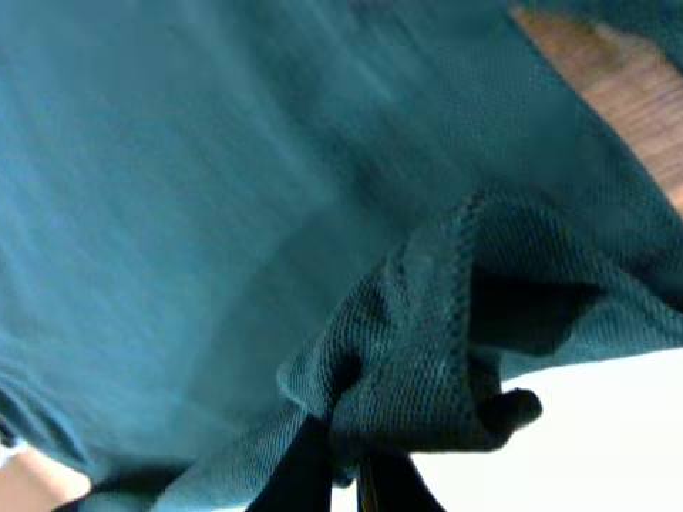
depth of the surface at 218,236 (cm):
15.5
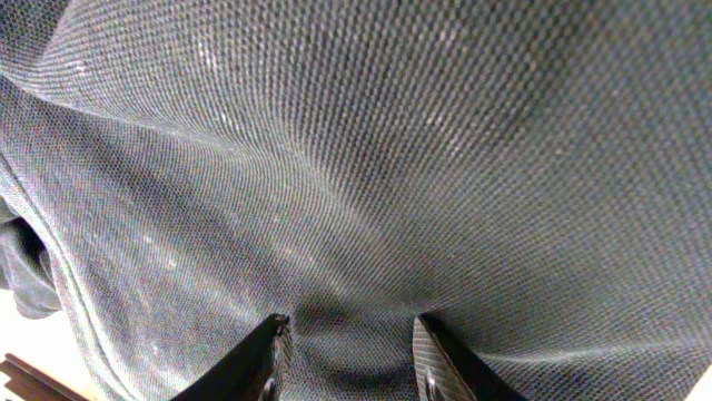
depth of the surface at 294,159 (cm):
8.2
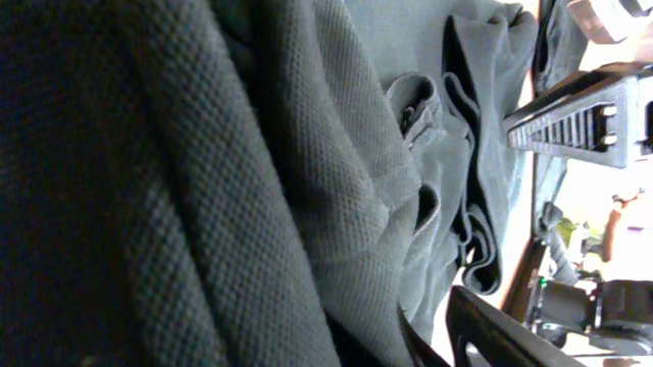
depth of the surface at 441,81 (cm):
20.3
